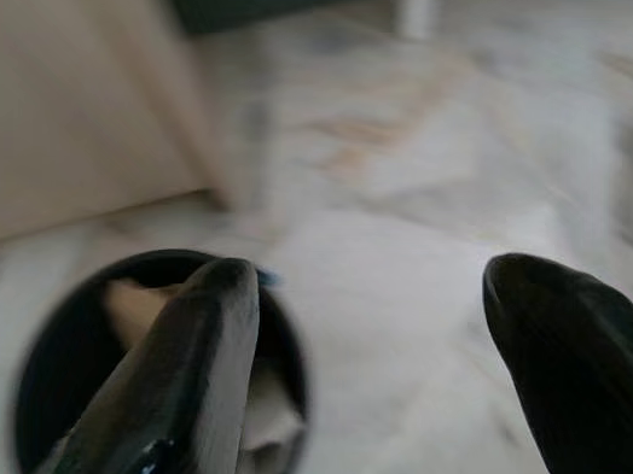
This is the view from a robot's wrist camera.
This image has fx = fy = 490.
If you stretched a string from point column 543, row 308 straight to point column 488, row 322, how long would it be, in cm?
2.4cm
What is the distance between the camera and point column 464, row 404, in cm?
66.4cm
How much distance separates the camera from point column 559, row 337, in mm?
72mm
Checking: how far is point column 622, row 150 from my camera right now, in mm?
789mm
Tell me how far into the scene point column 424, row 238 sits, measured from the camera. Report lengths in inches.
30.7in
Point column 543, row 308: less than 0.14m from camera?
yes
